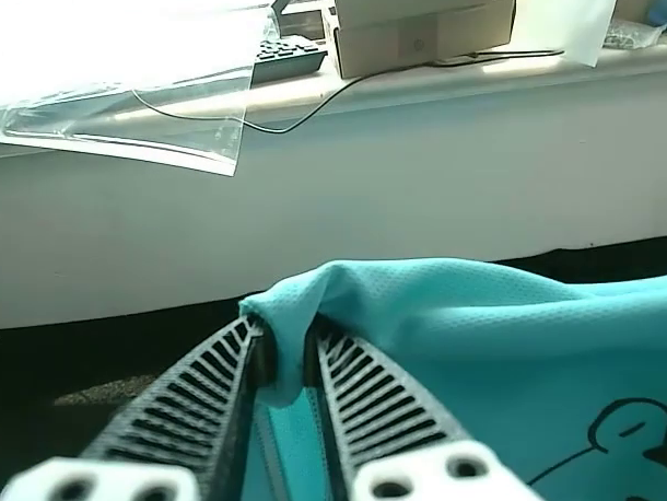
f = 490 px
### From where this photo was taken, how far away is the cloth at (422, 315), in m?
Close to 0.133 m.

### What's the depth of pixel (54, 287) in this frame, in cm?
Looks like 65.0 cm.

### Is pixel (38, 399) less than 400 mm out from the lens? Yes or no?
no

